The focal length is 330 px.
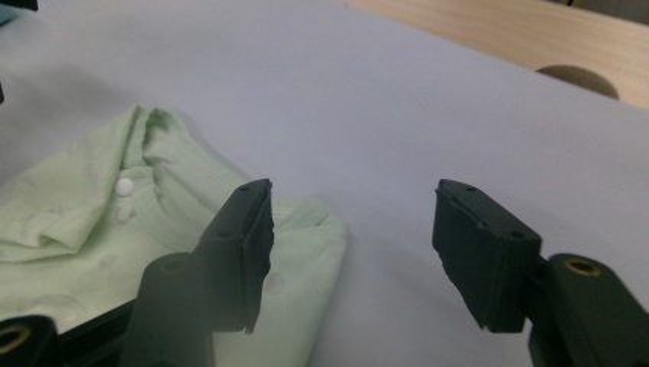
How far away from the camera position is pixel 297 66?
20.7 cm

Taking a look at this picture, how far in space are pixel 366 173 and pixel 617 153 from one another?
0.373ft

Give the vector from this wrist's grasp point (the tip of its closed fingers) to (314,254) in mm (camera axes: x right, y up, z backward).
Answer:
(-13, -22, -20)

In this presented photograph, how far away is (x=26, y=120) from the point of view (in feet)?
0.69

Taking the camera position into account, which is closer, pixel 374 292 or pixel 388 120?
pixel 374 292

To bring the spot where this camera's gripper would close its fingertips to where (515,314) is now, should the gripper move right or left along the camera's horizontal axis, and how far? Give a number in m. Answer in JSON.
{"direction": "right", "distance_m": 0.030}

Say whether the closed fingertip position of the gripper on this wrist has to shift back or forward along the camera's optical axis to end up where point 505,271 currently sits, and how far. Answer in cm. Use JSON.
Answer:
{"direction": "back", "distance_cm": 4.6}

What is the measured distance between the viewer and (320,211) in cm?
14.6

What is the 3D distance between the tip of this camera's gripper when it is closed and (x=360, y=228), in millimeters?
36

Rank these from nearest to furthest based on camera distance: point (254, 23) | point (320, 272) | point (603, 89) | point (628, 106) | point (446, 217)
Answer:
1. point (446, 217)
2. point (320, 272)
3. point (628, 106)
4. point (603, 89)
5. point (254, 23)

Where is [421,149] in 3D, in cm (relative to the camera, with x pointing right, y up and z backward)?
(4.8, 1.7, -16.4)

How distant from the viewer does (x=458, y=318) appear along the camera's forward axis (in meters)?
0.12

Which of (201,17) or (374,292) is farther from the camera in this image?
(201,17)

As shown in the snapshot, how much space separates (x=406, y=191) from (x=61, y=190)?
168 millimetres

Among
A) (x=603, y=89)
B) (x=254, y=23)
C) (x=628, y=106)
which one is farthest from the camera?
(x=254, y=23)

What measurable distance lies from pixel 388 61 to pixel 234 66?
0.10 metres

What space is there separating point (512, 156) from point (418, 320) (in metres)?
0.09

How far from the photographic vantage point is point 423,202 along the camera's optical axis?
0.488ft

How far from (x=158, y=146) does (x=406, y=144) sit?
0.421ft

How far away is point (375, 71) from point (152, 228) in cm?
14.7

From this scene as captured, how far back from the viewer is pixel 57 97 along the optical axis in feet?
0.72

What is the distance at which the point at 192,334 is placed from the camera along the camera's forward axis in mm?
52

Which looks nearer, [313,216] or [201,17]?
[313,216]

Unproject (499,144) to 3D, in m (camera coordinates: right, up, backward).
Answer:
(0.085, 0.019, -0.160)

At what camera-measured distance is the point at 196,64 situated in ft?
0.72

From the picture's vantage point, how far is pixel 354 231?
0.476 feet

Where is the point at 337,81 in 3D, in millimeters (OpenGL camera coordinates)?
(8, 60, -196)
